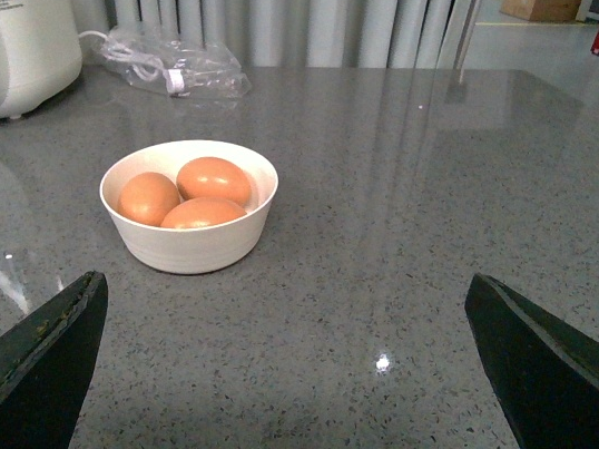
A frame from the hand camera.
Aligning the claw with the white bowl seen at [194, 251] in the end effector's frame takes 3.7 centimeters left and 9.5 centimeters down.
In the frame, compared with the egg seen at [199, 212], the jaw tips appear lower.
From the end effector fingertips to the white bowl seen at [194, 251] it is 16.8 centimeters.
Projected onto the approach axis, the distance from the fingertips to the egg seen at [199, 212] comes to 15.2 centimeters.
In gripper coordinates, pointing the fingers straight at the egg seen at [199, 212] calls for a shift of 3.5 centimeters left and 8.0 centimeters down.
